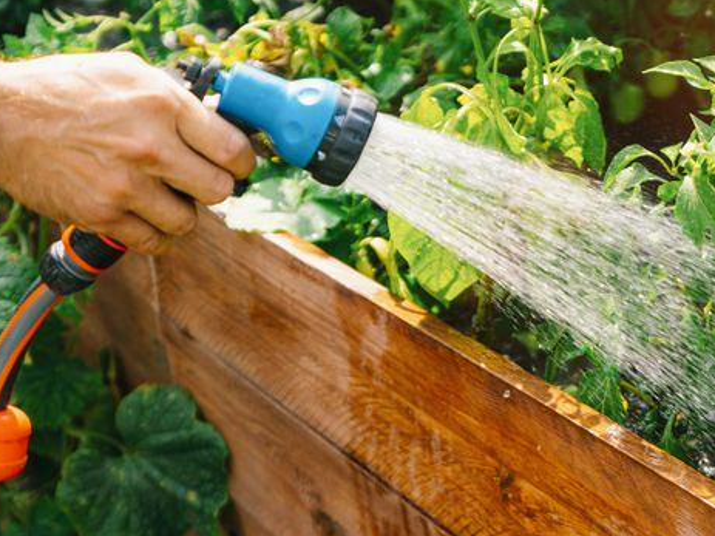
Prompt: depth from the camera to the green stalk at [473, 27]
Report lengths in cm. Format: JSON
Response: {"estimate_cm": 67}

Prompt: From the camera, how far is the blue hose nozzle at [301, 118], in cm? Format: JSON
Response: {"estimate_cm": 60}

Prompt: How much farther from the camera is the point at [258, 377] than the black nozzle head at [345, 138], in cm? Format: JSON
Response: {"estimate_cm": 20}

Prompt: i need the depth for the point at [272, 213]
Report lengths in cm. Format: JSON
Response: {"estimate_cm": 74}

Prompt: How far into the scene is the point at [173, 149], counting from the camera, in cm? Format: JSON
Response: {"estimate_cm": 61}

